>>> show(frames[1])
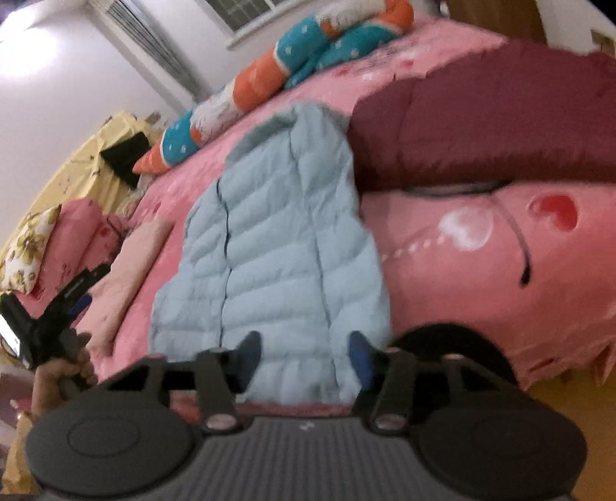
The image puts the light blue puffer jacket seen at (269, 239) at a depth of 33.7 centimeters.
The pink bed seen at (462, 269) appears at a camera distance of 23.6 centimeters.
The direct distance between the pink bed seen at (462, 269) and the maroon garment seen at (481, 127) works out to 16.2 centimeters.
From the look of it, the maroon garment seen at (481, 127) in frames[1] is 24.1 centimeters from the camera.
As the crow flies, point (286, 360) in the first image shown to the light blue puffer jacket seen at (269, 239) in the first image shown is 14.6 centimeters.
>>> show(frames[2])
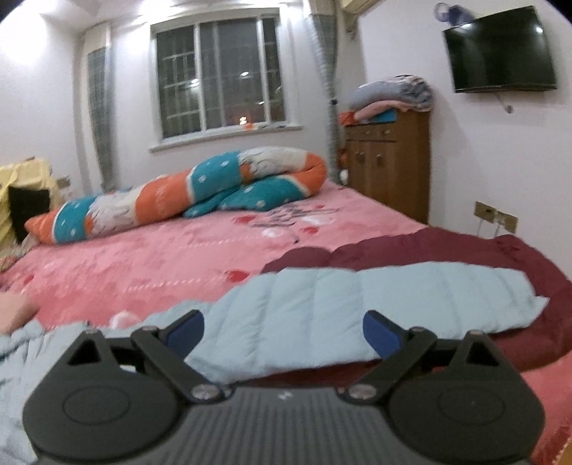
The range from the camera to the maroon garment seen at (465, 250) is 34.3 centimeters.
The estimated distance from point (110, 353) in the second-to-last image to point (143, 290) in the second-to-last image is 18.4 centimeters.
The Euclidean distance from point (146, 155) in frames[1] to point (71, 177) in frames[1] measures 48.8 centimeters.
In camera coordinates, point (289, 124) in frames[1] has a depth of 32.4 centimeters.
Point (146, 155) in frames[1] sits 126.0 centimeters from the camera.
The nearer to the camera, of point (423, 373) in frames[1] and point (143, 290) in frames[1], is point (423, 373) in frames[1].
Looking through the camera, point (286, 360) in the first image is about 26.0 centimeters away.
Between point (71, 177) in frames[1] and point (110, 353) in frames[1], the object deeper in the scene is point (71, 177) in frames[1].
